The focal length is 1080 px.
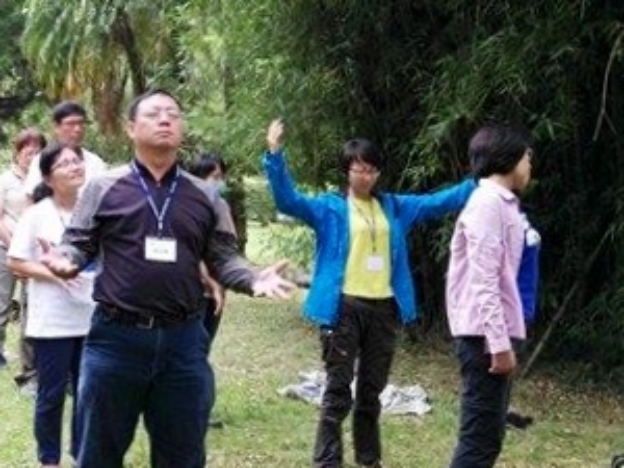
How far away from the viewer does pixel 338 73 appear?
286 inches

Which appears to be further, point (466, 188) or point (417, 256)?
point (417, 256)

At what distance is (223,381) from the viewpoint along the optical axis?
7046mm

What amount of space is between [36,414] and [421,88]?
376cm

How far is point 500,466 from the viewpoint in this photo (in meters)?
5.39

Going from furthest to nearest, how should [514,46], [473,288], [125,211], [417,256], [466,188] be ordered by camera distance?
[417,256], [514,46], [466,188], [473,288], [125,211]

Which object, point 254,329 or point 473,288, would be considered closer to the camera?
point 473,288

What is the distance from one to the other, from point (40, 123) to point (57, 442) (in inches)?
633

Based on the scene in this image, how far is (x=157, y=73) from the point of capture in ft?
43.3

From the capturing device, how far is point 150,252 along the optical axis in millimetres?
3053

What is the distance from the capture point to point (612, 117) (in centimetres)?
656

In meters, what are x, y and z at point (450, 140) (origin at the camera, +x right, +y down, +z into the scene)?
(0.85, -0.58, 6.97)

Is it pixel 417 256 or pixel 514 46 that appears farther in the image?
pixel 417 256

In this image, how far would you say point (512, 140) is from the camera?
12.6 feet

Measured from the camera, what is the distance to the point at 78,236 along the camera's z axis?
123 inches

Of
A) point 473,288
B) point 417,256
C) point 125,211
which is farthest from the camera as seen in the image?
point 417,256

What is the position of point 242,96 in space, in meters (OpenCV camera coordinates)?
(-0.53, -1.03, 8.18)

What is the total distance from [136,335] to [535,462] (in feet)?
10.2

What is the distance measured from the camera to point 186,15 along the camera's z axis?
8815mm

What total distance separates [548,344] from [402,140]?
5.46 feet

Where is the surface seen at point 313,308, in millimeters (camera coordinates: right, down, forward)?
(2, 333, 4816)

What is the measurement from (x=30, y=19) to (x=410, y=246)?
8.10 m

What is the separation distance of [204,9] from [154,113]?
5.27 metres
